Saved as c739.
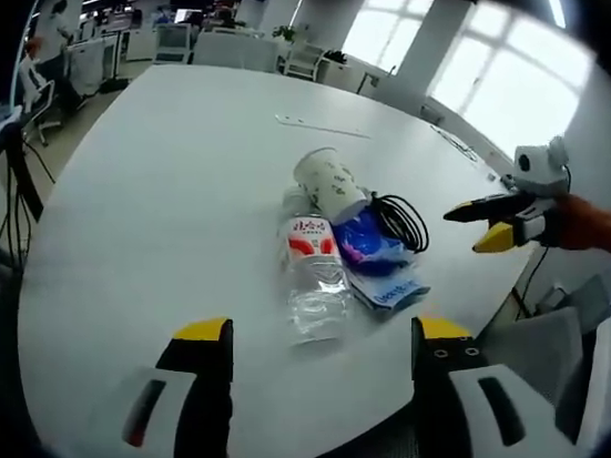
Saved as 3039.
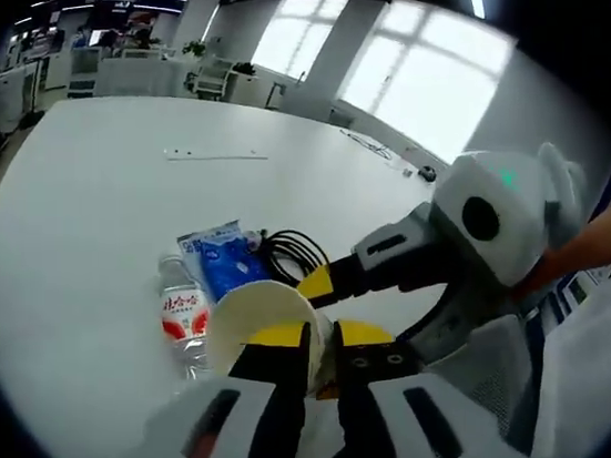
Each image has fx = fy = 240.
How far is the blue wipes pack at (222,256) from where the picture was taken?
280 mm
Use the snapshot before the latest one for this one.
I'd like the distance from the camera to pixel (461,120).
2010 mm
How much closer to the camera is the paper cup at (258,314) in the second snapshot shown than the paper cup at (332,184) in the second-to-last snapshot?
147 mm
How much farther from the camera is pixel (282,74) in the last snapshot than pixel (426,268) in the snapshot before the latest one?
2846 mm
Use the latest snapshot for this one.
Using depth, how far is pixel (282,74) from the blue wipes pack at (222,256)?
3834 mm
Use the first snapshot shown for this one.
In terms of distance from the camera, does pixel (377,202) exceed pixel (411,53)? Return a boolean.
false
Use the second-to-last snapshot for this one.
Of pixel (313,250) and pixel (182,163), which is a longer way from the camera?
pixel (182,163)
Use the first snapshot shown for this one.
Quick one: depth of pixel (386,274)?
282 mm
